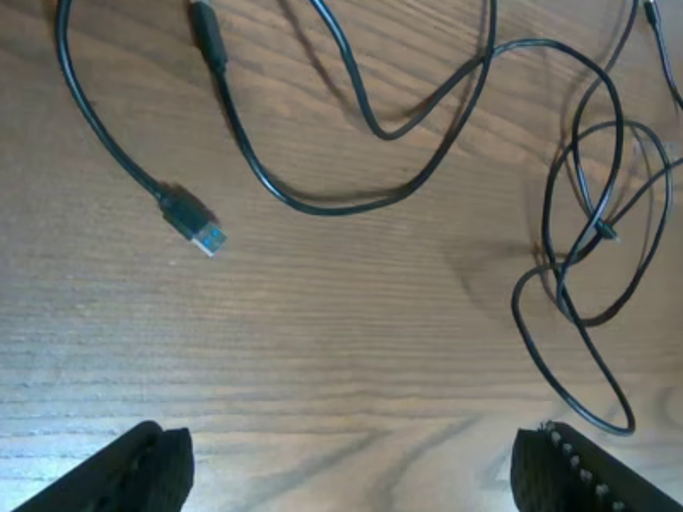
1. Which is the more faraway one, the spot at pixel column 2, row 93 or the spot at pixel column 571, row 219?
The spot at pixel column 571, row 219
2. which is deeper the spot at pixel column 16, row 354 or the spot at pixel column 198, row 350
The spot at pixel column 198, row 350
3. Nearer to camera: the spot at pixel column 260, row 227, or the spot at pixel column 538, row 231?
The spot at pixel column 260, row 227
